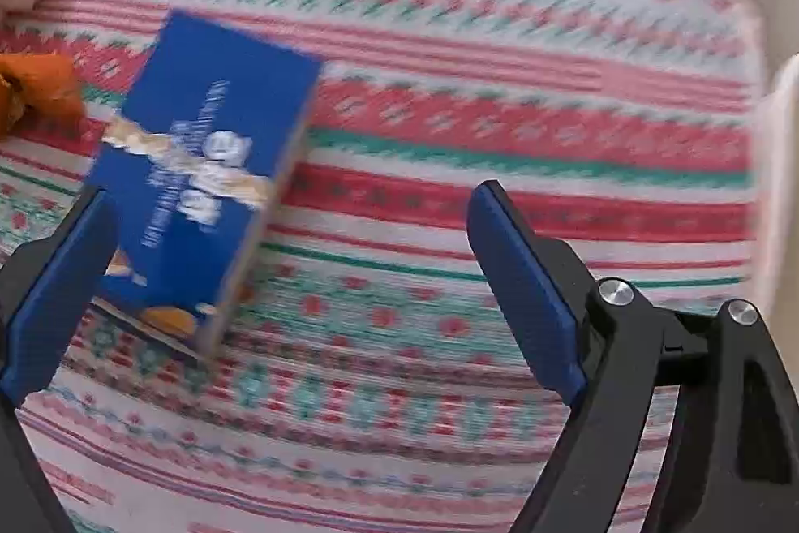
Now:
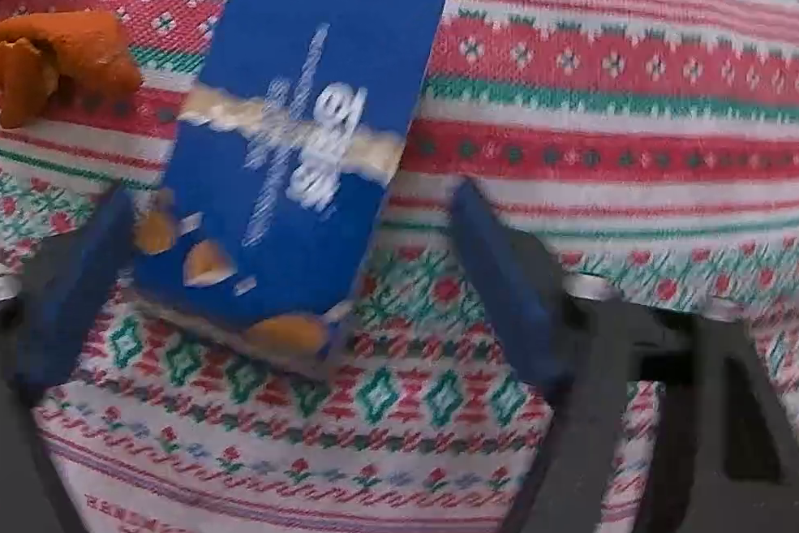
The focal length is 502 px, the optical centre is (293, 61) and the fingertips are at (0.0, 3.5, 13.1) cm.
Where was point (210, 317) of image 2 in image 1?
[115, 301]
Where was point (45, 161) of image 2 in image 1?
[11, 171]
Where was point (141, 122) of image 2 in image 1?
[85, 146]
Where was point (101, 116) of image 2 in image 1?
[56, 138]
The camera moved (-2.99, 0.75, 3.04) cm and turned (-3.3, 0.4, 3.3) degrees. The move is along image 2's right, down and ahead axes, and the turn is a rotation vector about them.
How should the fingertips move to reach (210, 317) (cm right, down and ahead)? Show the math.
Match in image 1: (115, 301)
Lens distortion: too large to triangulate
Estimated depth ~ 10.2 cm
Right of the camera ~ -1.9 cm
Down from the camera ~ 5.8 cm
Offset = (right, down, depth) - fingertips = (-1.9, 5.8, 10.2) - (0.0, 3.5, 13.1) = (-1.9, 2.3, -2.9) cm
Would closing now pinch that exact spot? maybe
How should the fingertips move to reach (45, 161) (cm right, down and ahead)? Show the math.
Match in image 1: (11, 171)
Lens distortion: too large to triangulate
Estimated depth ~ 13.7 cm
Right of the camera ~ -7.5 cm
Down from the camera ~ 3.1 cm
Offset = (right, down, depth) - fingertips = (-7.5, 3.1, 13.7) - (0.0, 3.5, 13.1) = (-7.5, -0.4, 0.6) cm
Would closing now pinch that exact spot? no
